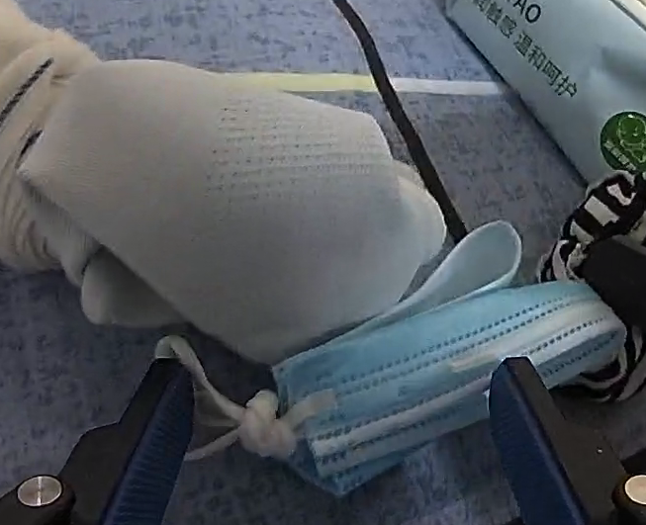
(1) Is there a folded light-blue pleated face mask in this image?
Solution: yep
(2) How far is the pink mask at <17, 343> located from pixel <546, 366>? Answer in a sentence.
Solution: I can't tell, because I don't see any pink mask.
